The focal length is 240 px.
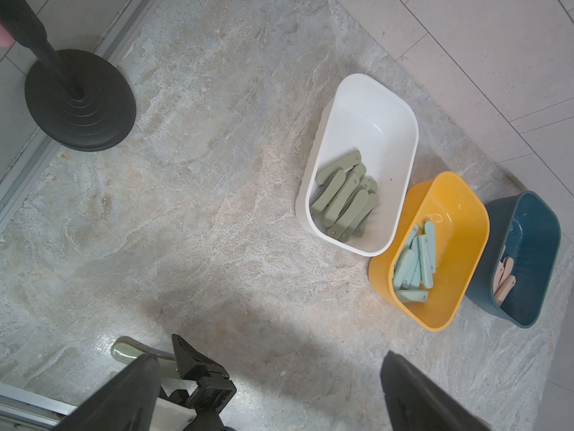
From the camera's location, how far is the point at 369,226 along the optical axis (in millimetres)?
427

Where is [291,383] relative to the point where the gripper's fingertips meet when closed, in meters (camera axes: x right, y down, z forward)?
(0.012, 0.198, 0.286)

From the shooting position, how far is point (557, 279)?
0.667 m

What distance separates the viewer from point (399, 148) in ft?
1.428

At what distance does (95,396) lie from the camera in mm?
65

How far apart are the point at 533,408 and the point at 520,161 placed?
22.27 inches

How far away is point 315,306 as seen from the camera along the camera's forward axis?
40.1 centimetres

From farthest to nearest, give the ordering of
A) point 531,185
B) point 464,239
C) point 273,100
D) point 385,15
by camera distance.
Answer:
point 531,185 > point 464,239 > point 385,15 > point 273,100

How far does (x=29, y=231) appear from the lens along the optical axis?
10.42 inches

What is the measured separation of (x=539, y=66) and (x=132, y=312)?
73.4cm

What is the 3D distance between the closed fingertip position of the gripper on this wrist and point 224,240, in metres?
0.272

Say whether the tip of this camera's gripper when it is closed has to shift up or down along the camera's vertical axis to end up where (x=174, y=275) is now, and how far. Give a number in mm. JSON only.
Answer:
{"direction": "down", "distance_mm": 23}

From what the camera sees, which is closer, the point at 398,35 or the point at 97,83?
the point at 97,83

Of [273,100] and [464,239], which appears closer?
[273,100]

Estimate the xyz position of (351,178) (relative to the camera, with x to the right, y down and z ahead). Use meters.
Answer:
(0.105, -0.056, 0.413)

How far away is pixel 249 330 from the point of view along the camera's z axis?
0.357 meters

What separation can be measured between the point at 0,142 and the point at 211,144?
0.749ft

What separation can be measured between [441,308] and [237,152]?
0.433m

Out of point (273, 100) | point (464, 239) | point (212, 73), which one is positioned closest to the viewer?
point (212, 73)

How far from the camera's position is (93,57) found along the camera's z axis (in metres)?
0.283

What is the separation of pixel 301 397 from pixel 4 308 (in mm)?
411

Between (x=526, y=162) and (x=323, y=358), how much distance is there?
607 millimetres

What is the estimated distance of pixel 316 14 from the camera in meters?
0.427

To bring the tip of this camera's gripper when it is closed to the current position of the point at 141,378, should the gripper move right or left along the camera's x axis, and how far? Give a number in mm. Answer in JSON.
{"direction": "left", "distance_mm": 43}

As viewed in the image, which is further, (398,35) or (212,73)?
(398,35)

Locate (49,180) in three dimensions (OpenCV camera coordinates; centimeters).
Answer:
(-28.6, -4.0, 27.5)

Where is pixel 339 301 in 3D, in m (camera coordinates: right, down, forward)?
(0.089, 0.141, 0.419)
